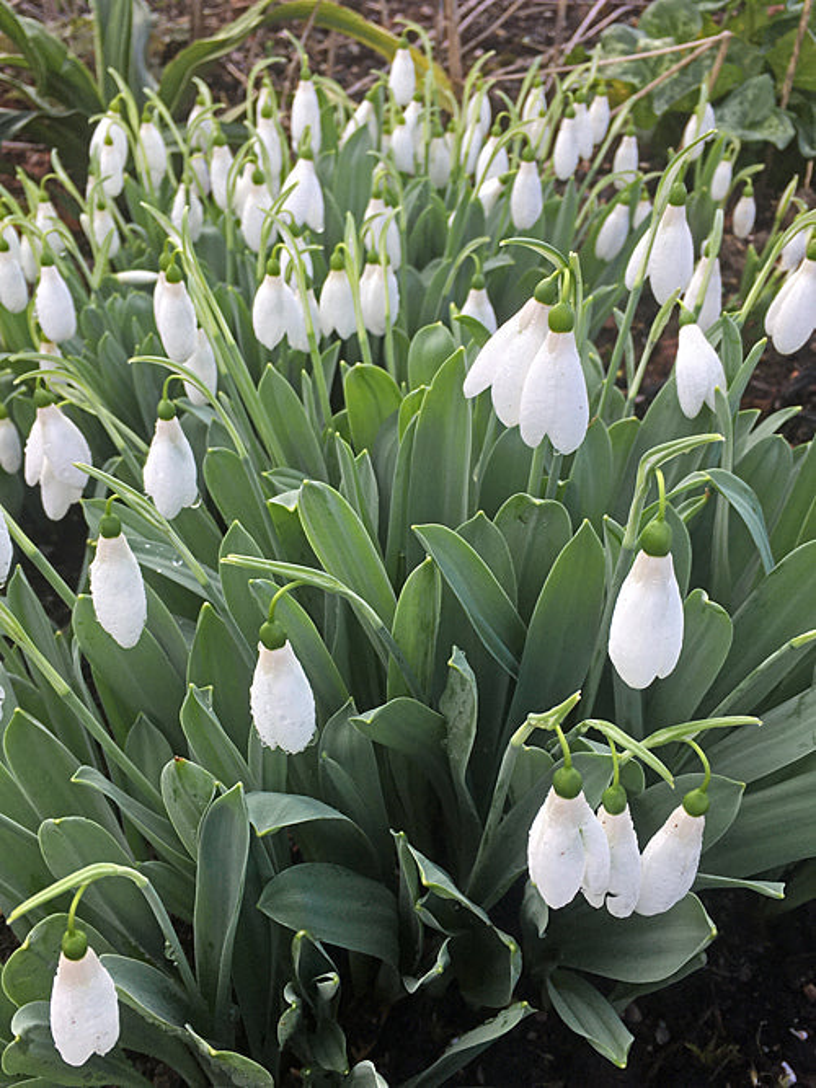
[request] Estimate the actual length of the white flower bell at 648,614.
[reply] about 2.9 centimetres
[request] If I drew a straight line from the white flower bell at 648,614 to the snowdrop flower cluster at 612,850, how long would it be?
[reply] about 4.2 centimetres
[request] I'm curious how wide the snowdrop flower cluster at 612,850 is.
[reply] about 3.0 centimetres
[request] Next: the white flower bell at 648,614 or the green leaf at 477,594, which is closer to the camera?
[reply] the white flower bell
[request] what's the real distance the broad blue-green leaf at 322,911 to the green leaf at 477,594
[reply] about 7.5 centimetres
